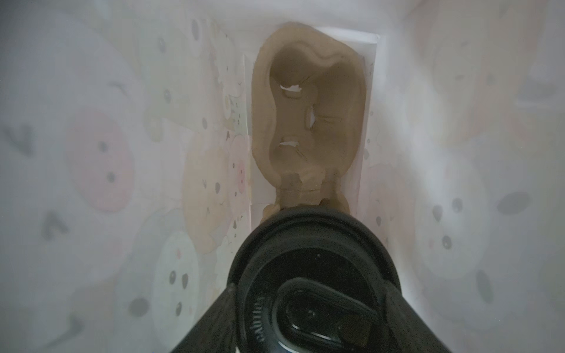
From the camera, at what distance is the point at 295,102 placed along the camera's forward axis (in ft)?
0.645

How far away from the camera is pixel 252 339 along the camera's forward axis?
0.087m

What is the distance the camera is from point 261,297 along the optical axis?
0.280 ft

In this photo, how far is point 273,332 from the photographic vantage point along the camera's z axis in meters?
0.086

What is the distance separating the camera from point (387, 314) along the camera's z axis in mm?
76

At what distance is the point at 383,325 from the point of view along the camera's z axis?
78 mm

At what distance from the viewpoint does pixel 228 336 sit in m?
0.080

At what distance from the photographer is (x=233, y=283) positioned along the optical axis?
0.307ft

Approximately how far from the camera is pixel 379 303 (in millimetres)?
81
